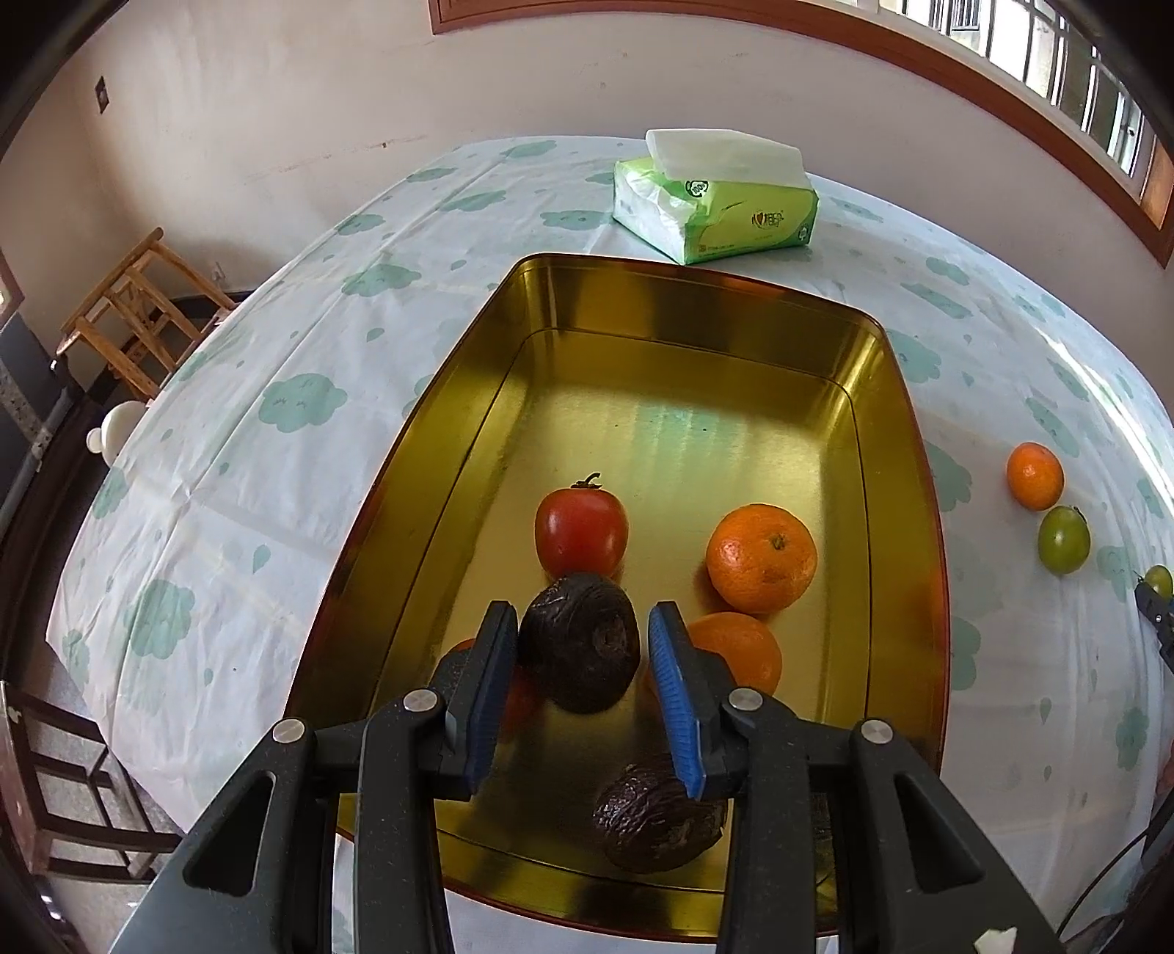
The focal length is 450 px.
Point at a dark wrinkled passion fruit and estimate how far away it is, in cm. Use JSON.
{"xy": [577, 637], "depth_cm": 11.4}
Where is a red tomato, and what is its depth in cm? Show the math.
Pixel: (580, 525)
Endpoints: (535, 528), (627, 523)
Span in the image = √((627 − 535)² + (528 − 523)²) = 92 px
Real span ≈ 3.0 cm
Distance from the camera = focal length × real span ÷ span in the image = 450 × 3.0 ÷ 92 = 14.7 cm
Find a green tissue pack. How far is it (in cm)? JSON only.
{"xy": [711, 194], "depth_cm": 23.4}
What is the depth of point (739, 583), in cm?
13.6
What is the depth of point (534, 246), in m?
0.291
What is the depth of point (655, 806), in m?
0.094
